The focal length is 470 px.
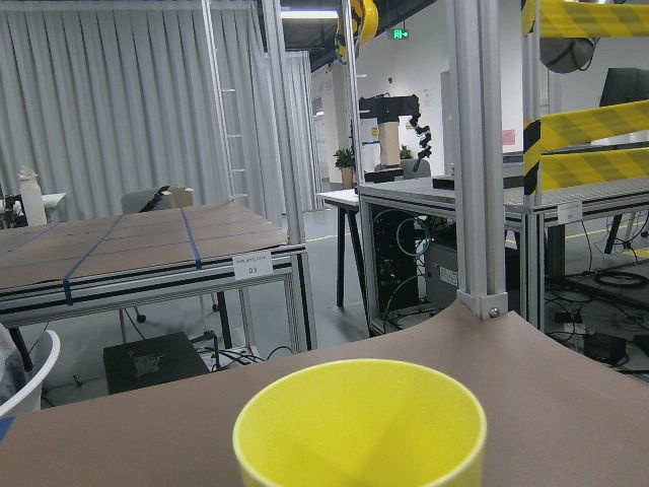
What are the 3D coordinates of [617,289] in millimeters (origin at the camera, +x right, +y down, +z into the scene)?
(1543, 234, 2478)

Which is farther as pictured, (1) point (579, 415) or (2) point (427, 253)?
(2) point (427, 253)

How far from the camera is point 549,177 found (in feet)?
4.01

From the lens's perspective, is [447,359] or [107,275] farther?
[107,275]

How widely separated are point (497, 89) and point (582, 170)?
40.62 inches

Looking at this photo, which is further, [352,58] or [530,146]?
[352,58]

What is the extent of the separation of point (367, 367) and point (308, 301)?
855 mm

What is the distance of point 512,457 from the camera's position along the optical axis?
10.02 inches

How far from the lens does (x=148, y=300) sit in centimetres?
93.7

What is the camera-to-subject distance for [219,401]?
1.117ft

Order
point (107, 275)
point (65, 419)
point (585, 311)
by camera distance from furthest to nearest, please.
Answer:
point (585, 311) > point (107, 275) > point (65, 419)

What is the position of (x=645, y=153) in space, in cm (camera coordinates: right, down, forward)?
(90.2, -25.8, 131.7)

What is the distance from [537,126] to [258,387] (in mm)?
1064

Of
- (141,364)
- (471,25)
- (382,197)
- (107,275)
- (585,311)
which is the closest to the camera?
(471,25)

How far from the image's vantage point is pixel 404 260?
2486 millimetres

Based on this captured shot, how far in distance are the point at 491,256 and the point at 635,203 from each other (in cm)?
113.8

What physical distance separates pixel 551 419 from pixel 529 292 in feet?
3.45

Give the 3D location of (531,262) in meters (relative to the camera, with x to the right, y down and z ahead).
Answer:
(0.541, 0.044, 1.228)

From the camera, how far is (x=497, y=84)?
15.07 inches

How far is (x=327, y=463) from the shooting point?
18.7 centimetres

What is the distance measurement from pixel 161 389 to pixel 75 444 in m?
0.07

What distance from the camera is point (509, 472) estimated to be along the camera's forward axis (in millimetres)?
244

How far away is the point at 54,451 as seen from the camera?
0.30m
